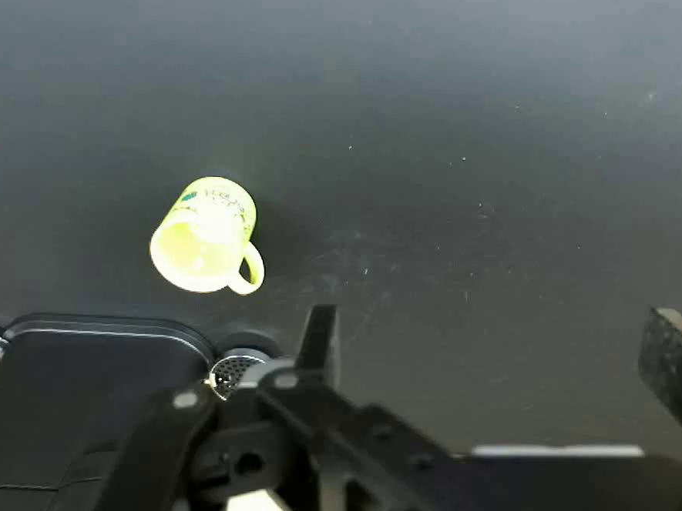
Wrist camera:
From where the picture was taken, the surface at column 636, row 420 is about 80.4 cm away.
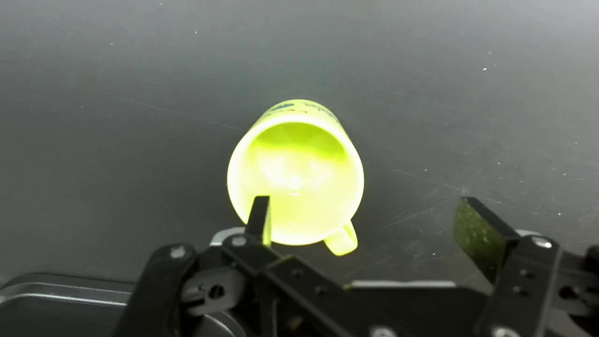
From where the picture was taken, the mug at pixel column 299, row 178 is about 30.4 cm away.
